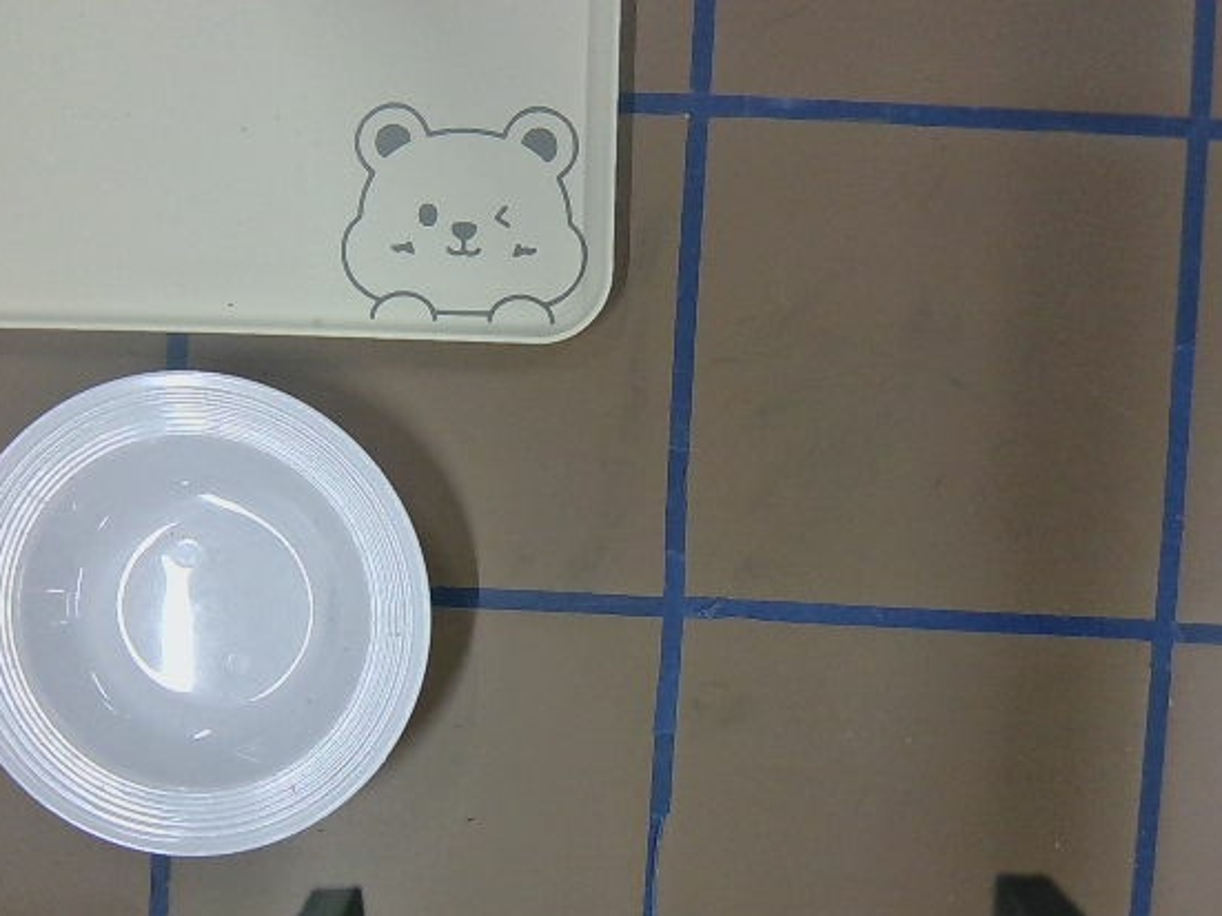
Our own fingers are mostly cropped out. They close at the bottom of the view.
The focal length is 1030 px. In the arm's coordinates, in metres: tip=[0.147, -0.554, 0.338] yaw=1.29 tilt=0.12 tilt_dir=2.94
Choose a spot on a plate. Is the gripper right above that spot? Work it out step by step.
Plate: at (187, 608)
Going straight down, the gripper lands at: (632, 660)
Gap right in the image ~ -0.214 m
Gap up in the image ~ 0.030 m
Image right, in the arm's axes = (cos(yaw), sin(yaw)) = (cos(1.29), sin(1.29)) = (0.277, 0.961)
Image up, in the arm's axes = (-sin(yaw), cos(yaw)) = (-0.961, 0.277)
Move = gap right * image right + gap up * image up = -0.214 * (0.277, 0.961) + 0.030 * (-0.961, 0.277) = (-0.088, -0.197) m
New position = tip + move = (0.147, -0.554) + (-0.088, -0.197) = (0.059, -0.751) m
Distance to move = sqrt((-0.088)**2 + (-0.197)**2) = 0.216 m
Lined up (within 0.02 m)? 0.216 >= 0.02, so no
